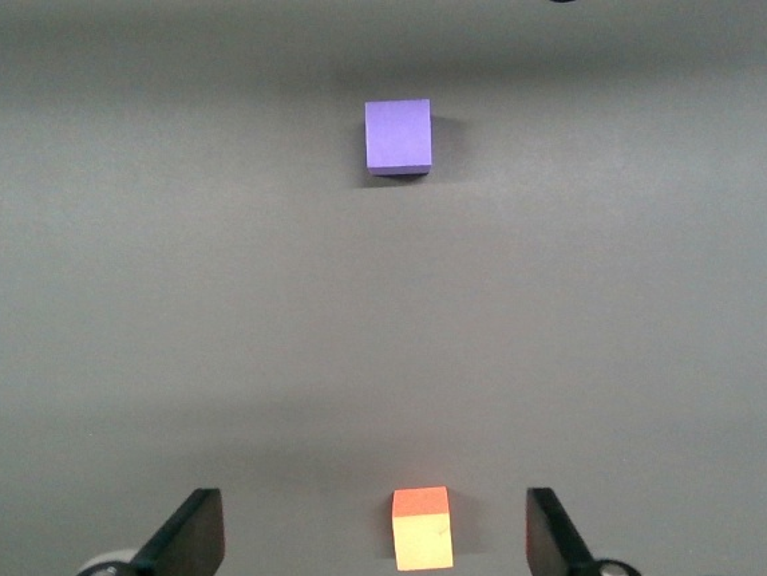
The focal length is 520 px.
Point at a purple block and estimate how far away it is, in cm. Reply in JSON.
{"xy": [396, 123], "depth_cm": 48.8}
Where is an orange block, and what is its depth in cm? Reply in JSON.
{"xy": [419, 509], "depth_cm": 55.0}
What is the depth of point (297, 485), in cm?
60.0
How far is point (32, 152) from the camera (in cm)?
55.3
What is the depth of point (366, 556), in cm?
61.0
